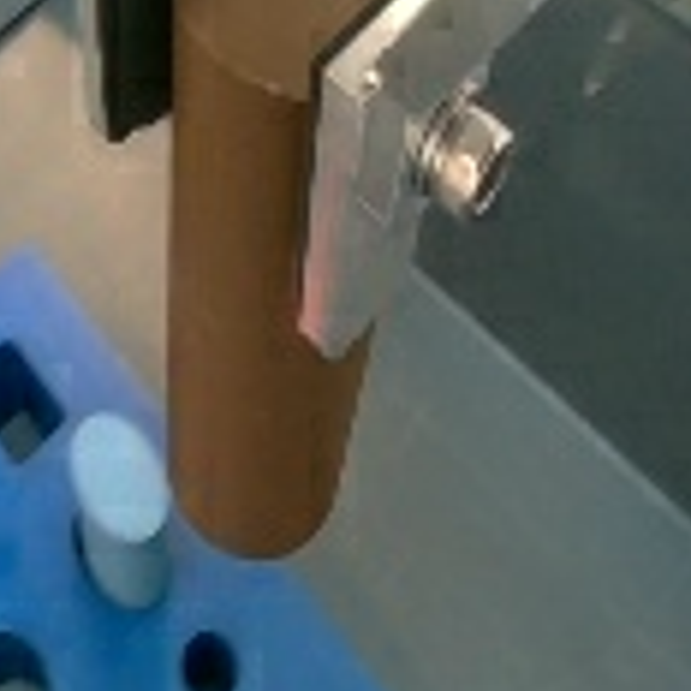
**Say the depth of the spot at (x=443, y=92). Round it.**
Approx. 4 inches

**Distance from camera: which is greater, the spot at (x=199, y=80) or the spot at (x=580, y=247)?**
The spot at (x=580, y=247)

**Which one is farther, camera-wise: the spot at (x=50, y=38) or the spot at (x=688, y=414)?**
The spot at (x=50, y=38)

